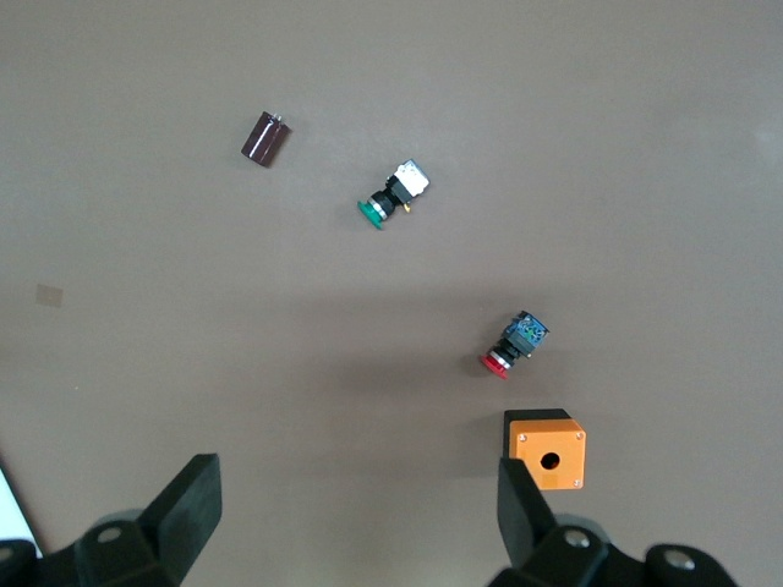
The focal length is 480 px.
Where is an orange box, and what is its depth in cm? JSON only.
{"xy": [547, 439], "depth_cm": 52.4}
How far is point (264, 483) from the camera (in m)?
0.599
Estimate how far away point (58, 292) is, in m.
0.555
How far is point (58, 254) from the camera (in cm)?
54.7
